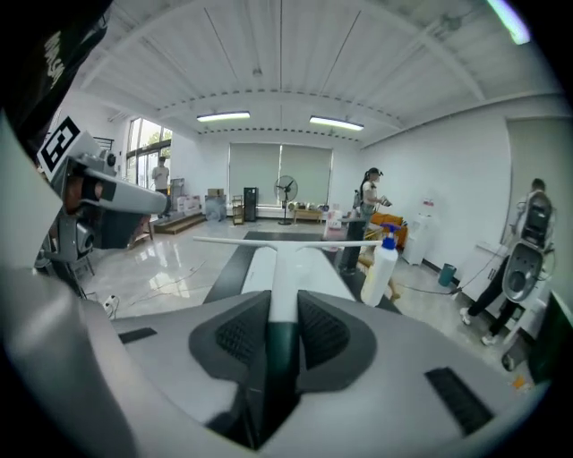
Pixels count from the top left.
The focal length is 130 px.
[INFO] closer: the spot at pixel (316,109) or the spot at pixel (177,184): the spot at pixel (316,109)
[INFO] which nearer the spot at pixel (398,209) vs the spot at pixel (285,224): the spot at pixel (398,209)
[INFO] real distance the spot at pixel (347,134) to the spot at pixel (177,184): 561 centimetres
